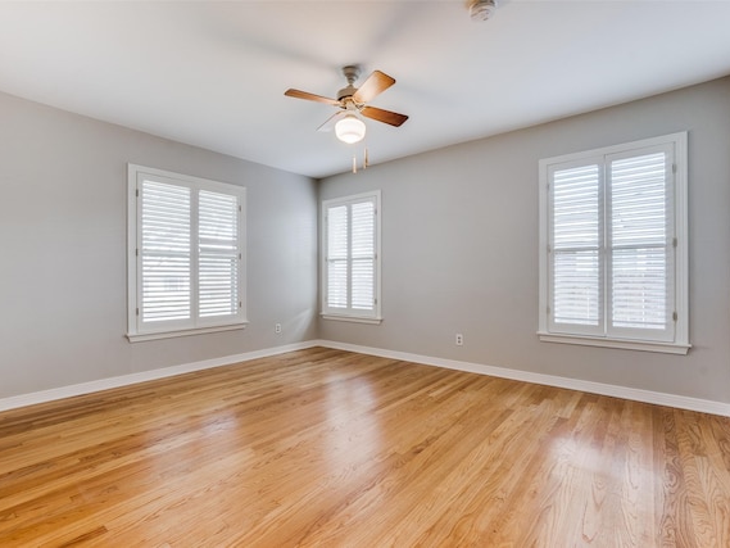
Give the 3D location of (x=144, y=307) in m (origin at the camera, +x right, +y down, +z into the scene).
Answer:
(-2.43, 0.37, 4.01)

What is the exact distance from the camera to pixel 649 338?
10.6 feet

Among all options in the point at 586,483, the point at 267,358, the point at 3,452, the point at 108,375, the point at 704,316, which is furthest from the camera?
the point at 267,358

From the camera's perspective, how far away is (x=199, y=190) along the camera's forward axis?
4.49 metres

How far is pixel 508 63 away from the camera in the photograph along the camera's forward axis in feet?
8.95

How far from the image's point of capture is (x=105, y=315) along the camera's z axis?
147 inches

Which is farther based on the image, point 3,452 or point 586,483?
point 3,452

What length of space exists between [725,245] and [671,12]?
6.15ft

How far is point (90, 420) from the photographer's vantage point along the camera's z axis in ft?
9.56

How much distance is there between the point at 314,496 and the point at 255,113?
329 cm

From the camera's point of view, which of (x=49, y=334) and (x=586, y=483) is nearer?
(x=586, y=483)

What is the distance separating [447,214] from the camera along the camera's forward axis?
4596 mm

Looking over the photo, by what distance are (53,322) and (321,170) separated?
3.69 meters

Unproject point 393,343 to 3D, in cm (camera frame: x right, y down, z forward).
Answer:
(40, 97, 511)

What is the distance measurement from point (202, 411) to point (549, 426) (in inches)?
111

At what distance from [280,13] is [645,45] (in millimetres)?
2485

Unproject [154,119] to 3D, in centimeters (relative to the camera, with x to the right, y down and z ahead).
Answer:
(-214, -157, 370)

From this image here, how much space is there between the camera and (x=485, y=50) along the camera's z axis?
2576 mm

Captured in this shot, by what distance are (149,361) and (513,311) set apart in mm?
4102

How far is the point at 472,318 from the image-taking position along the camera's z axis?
4.37m

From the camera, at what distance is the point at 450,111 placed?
354 centimetres

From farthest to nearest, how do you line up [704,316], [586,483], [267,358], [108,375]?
1. [267,358]
2. [108,375]
3. [704,316]
4. [586,483]

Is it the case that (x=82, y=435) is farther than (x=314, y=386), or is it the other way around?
(x=314, y=386)
